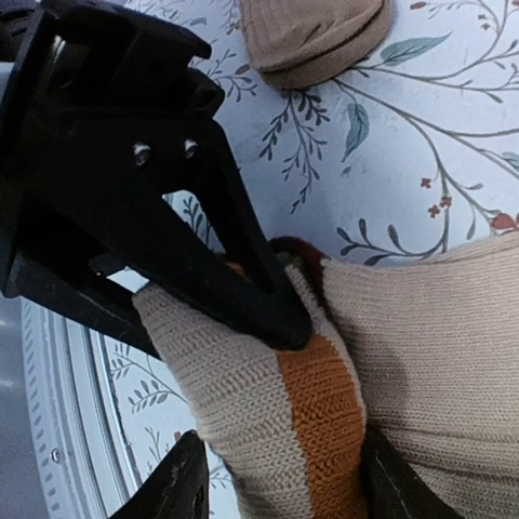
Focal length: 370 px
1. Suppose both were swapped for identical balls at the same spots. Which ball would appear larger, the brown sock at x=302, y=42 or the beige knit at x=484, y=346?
the beige knit
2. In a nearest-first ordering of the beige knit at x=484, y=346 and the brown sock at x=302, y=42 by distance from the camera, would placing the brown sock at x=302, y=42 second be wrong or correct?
correct
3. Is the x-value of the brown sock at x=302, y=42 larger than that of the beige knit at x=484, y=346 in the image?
no
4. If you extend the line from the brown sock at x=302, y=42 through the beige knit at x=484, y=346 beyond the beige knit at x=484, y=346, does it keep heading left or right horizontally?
right
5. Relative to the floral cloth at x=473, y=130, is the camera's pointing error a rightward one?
no
